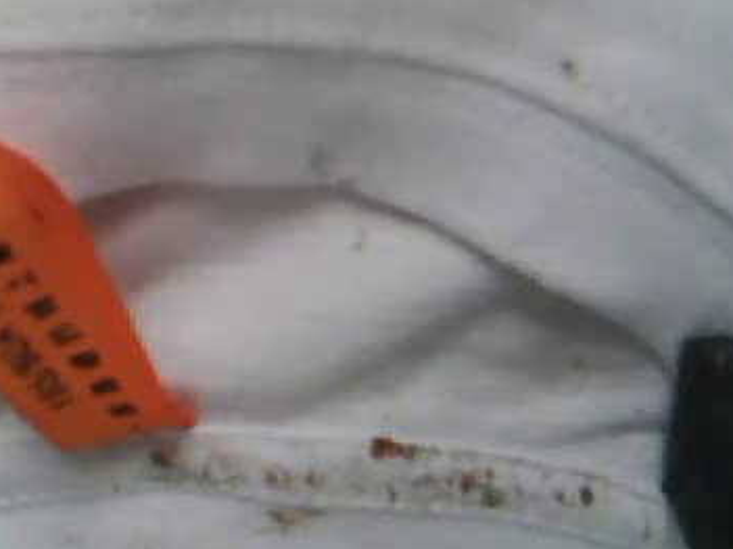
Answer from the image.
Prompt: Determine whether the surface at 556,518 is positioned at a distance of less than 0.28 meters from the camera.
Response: Yes.

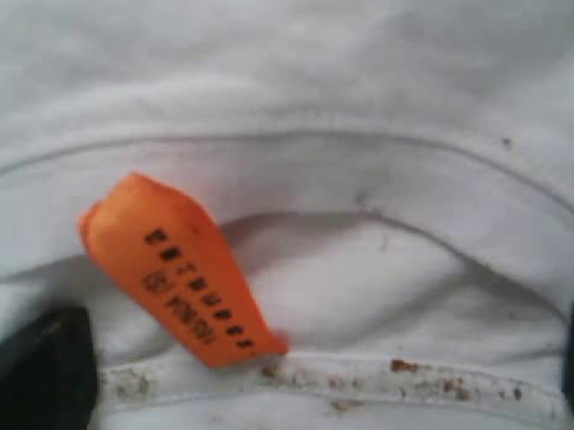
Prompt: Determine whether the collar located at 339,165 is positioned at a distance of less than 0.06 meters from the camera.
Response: No.

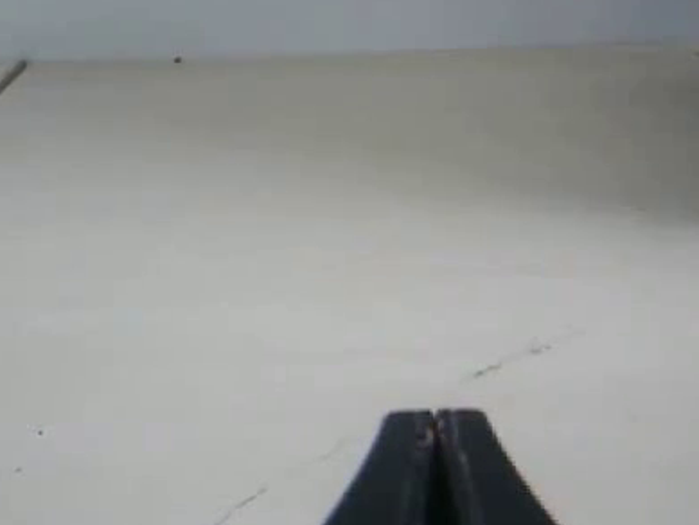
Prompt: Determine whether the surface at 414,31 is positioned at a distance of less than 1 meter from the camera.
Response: Yes.

